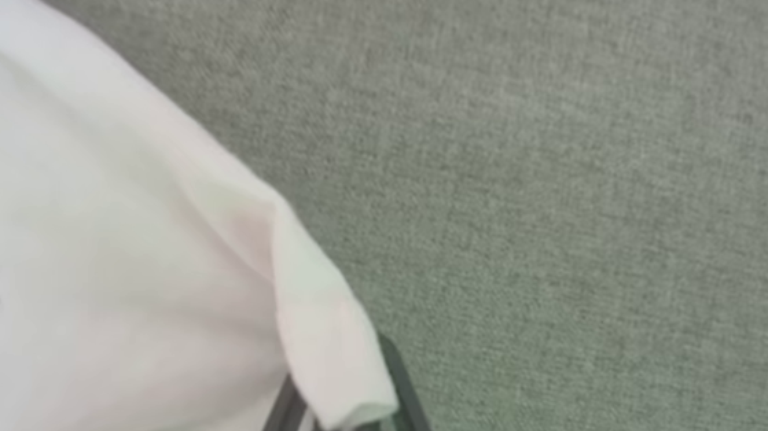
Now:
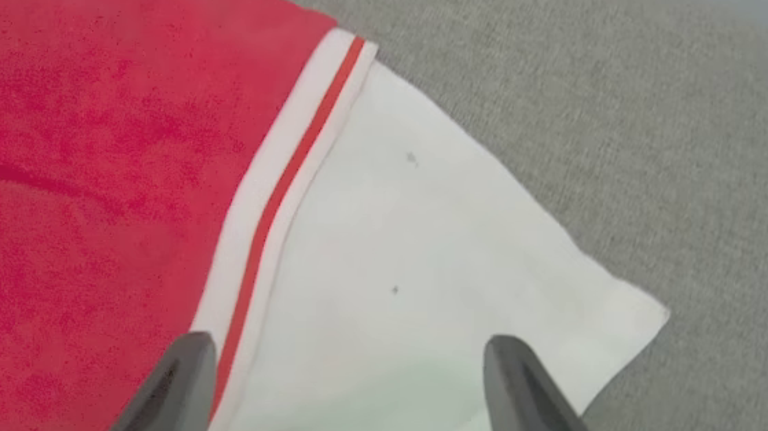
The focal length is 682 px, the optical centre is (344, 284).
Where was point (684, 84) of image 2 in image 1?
out of view
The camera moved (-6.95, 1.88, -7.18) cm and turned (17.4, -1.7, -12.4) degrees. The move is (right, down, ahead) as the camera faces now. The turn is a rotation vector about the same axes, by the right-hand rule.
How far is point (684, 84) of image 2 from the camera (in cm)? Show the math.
Same point in image 1: out of view, so can't triangulate
Depth ≈ 25.1 cm
